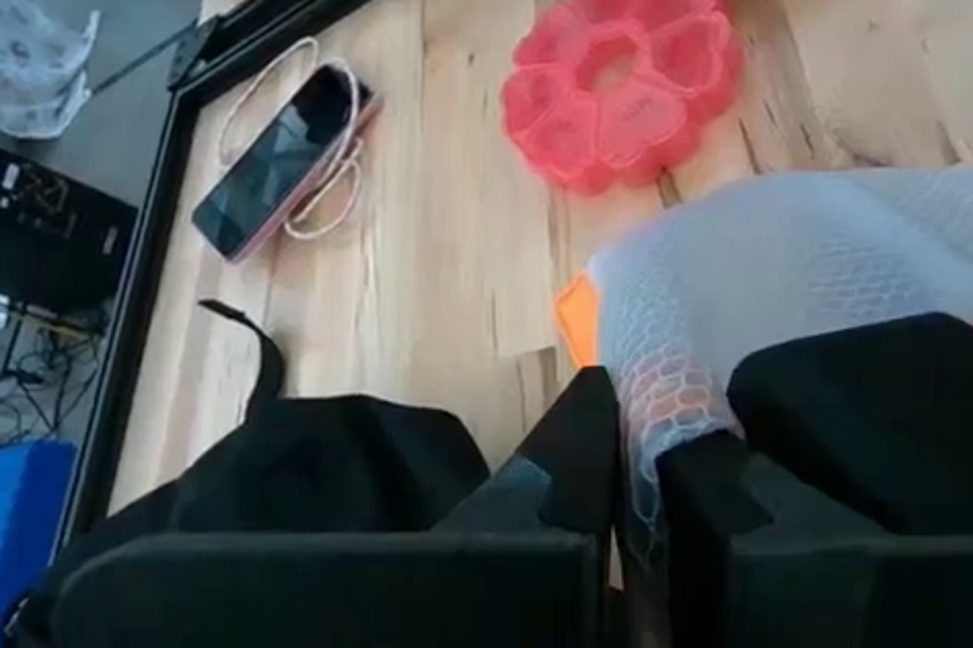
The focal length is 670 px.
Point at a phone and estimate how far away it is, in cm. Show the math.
Position in the image: (276, 171)
Endpoints: (212, 246), (347, 91)
Apparent size = sqrt((347 - 212)**2 + (246 - 91)**2) = 206 px
Physical size ~ 14.0 cm
Distance = focal length * physical size / apparent size = 670 * 14.0 / 206 = 45.5 cm
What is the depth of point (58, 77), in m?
3.287
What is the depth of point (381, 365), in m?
0.367
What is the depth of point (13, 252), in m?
2.064
